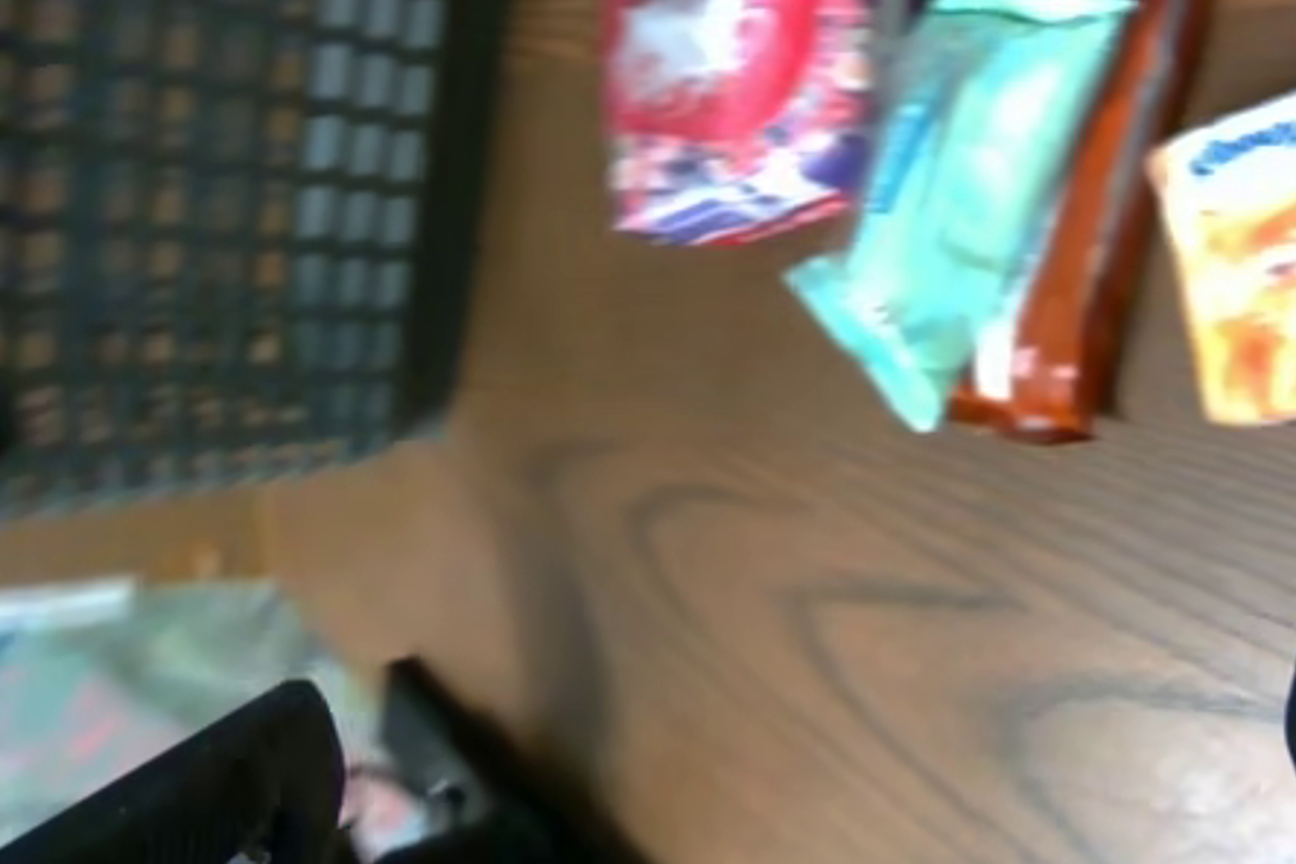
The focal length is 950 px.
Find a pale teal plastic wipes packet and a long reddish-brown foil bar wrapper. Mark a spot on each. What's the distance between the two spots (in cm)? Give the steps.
Pale teal plastic wipes packet: at (1005, 59), depth ≈ 25.3 cm
Long reddish-brown foil bar wrapper: at (1069, 328), depth ≈ 26.1 cm
Difference across the image ≈ 7.4 cm
Depth difference = 26.1 − 25.3 = 0.8 cm
Straight-line distance = √(difference across the image² + depth difference²) = √(7.4² + 0.8²) = 7.4 cm
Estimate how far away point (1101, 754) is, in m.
0.279
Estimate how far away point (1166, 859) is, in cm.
26.4
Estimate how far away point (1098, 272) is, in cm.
25.8
